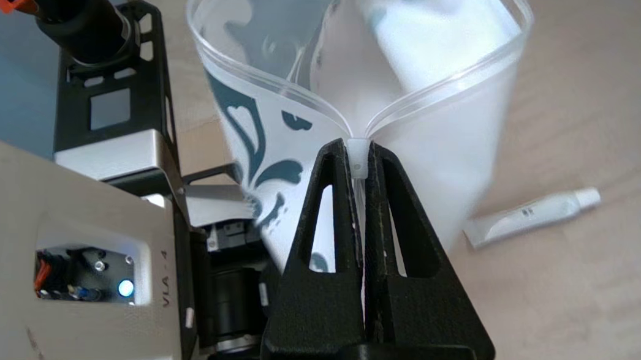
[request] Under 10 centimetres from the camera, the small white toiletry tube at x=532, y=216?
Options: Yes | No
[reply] No
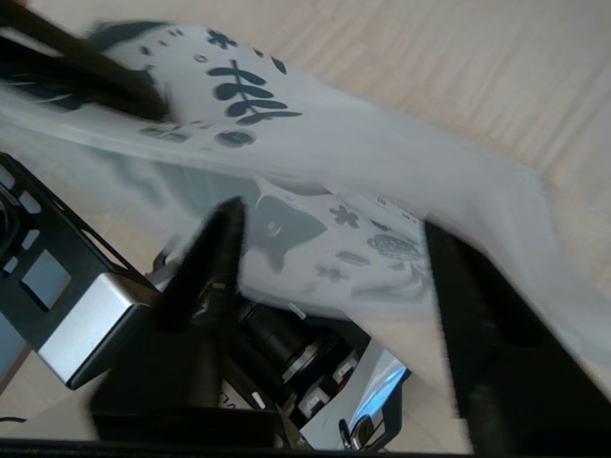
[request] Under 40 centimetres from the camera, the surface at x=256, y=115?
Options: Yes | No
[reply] Yes
